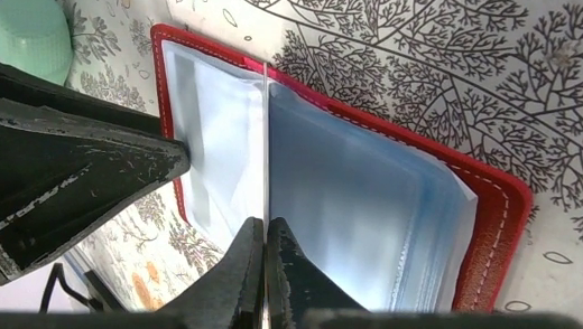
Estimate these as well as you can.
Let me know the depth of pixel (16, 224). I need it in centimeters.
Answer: 17.9cm.
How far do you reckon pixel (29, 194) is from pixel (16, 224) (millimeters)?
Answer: 13mm.
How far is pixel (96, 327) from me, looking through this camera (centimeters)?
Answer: 3.3cm.
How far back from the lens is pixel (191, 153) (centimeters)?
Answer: 20.7cm.
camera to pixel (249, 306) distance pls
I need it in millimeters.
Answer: 81mm.
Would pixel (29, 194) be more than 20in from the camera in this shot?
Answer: No.
